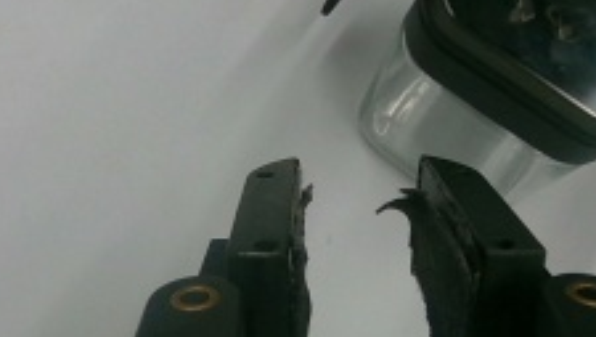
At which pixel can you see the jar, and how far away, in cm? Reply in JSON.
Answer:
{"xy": [539, 43], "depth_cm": 15.5}

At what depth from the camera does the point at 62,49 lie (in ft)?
0.765

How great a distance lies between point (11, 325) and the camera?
19.7cm

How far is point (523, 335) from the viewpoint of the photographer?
79 mm

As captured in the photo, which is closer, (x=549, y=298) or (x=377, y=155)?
(x=549, y=298)

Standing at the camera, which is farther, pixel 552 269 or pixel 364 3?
pixel 364 3

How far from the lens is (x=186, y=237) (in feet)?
0.704

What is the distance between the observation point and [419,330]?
213 mm

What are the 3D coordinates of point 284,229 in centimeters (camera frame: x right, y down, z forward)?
(-0.2, 0.9, 8.6)

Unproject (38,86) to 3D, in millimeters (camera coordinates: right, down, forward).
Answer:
(-100, -31, 227)

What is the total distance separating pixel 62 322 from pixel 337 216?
10.7 centimetres

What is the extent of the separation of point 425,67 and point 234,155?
88 millimetres

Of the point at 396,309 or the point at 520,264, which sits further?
the point at 396,309

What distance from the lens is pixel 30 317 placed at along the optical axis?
0.199 metres

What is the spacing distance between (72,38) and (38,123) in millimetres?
38

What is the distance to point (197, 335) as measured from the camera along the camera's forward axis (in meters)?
0.067

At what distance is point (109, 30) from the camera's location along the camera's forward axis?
23.8cm
